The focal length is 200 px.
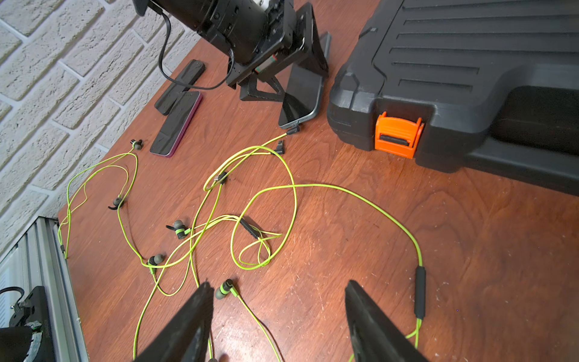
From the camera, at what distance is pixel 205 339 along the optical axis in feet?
0.23

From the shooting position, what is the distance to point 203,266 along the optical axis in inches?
10.14

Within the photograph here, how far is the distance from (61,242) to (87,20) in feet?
1.47

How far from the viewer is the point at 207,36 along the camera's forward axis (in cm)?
20.4

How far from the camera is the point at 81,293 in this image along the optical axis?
32.5 cm

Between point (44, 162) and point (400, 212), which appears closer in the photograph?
point (400, 212)

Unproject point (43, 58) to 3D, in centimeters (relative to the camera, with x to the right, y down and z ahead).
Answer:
(-48.3, -22.7, 41.3)

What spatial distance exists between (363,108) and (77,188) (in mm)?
627

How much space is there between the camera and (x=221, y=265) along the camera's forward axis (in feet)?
0.81

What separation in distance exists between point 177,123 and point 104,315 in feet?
1.01

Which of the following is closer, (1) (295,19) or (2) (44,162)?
(1) (295,19)

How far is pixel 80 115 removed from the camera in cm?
48.3

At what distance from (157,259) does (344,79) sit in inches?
12.35

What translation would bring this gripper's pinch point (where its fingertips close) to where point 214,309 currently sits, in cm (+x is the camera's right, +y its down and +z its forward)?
(-2.5, -0.5, -1.9)

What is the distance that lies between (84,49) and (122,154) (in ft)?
0.76

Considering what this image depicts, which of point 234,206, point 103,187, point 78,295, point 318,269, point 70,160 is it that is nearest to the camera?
point 318,269

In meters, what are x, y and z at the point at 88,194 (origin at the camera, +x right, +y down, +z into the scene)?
(-0.421, 0.036, 0.447)

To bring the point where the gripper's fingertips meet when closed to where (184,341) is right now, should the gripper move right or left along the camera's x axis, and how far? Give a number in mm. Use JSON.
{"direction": "left", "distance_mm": 28}

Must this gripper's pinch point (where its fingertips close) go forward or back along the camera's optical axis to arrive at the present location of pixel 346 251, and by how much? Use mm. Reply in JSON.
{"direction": "forward", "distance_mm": 105}

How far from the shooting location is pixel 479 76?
14.2 cm

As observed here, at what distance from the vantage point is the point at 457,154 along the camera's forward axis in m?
0.16

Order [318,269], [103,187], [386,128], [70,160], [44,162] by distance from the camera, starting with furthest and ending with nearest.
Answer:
1. [70,160]
2. [44,162]
3. [103,187]
4. [318,269]
5. [386,128]

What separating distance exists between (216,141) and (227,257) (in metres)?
0.18

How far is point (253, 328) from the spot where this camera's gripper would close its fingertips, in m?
0.14

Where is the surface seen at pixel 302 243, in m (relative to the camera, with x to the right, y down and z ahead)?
(0.024, 0.066, 0.221)

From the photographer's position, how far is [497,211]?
16.8cm
